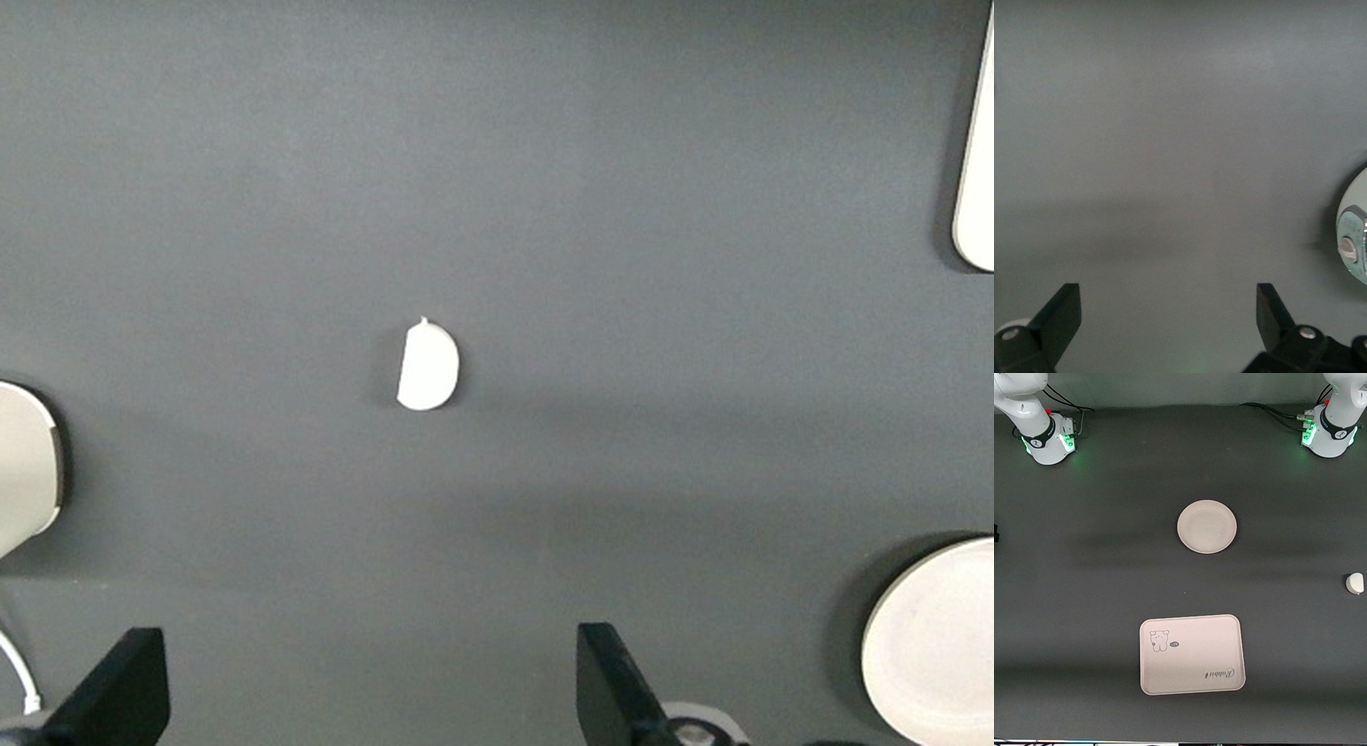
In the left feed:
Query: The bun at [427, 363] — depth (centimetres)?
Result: About 52.2 centimetres.
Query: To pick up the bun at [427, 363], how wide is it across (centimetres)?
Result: Roughly 4.5 centimetres.
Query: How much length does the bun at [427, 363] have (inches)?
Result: Roughly 2.6 inches.
